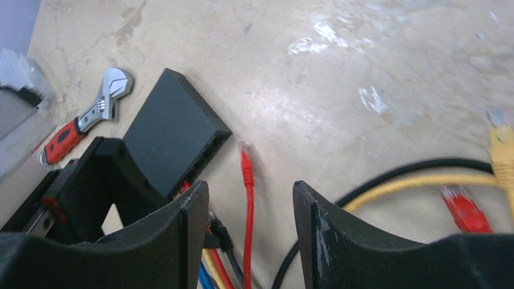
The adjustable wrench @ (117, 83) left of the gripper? Yep
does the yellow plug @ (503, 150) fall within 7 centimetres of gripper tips Nope
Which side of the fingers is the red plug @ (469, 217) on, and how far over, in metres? 0.133 to the right
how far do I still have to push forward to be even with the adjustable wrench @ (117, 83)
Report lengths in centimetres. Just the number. 22.8
